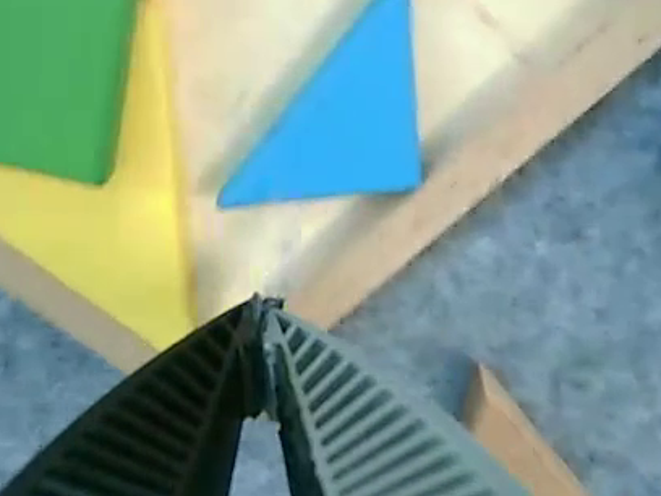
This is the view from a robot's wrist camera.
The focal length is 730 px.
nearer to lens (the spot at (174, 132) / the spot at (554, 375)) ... The spot at (174, 132).
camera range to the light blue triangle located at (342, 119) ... 11 centimeters.
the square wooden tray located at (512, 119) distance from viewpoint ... 11 centimeters.
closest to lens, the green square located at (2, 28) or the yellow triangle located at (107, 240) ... The green square.
